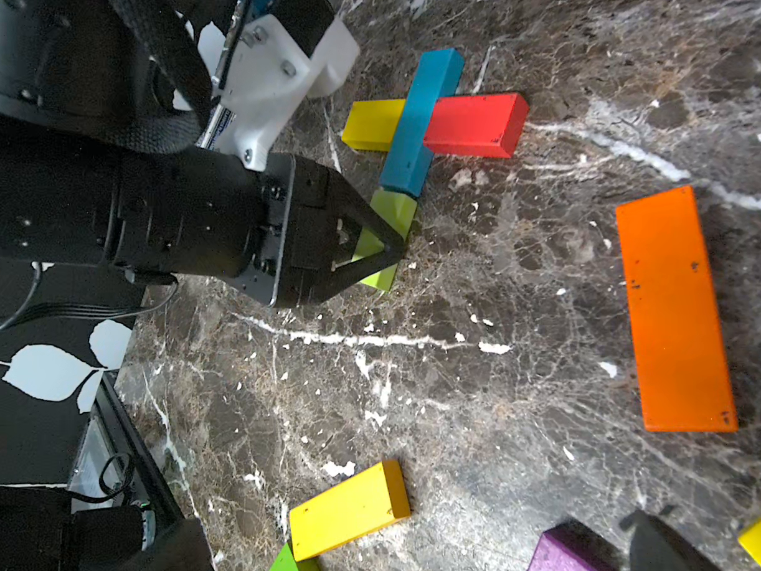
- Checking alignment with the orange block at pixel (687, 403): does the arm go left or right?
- right
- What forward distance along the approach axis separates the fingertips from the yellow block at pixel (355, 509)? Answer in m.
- 0.104 meters
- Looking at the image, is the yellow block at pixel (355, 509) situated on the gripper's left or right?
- left
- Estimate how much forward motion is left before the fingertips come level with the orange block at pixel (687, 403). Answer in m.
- 0.060 meters
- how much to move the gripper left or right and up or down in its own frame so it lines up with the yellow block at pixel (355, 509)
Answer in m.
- left by 0.033 meters / down by 0.122 meters
